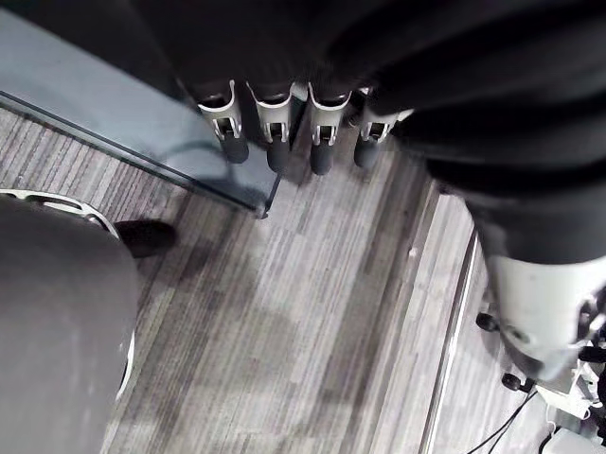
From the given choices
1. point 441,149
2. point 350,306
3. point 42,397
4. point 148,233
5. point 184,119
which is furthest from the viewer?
point 350,306

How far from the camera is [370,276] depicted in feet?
2.560

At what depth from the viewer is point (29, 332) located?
108 millimetres

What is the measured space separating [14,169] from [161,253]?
25.1cm

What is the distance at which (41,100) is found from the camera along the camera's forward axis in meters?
0.363

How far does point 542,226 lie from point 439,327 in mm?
952

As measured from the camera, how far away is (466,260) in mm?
788

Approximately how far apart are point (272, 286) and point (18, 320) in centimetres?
55.4

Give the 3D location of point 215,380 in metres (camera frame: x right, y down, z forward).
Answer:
(-0.202, 0.305, 0.602)

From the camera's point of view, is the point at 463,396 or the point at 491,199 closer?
the point at 491,199

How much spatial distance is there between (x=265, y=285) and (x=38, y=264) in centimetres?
53.0

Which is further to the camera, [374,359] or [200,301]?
[374,359]

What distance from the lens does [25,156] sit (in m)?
0.457

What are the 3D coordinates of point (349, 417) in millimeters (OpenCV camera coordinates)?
(99, 477, 752)

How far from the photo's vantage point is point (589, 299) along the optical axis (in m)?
0.087

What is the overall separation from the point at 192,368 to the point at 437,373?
0.674 meters

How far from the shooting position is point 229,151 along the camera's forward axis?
0.148m

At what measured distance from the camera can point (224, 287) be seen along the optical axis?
60.7 cm

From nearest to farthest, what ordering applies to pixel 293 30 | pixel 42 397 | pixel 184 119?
pixel 293 30, pixel 42 397, pixel 184 119

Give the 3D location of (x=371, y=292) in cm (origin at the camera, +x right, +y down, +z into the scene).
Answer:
(16.2, 15.7, 78.2)

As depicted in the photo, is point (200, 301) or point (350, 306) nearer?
point (200, 301)

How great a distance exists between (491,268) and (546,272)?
1.5cm

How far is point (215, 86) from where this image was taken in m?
0.091
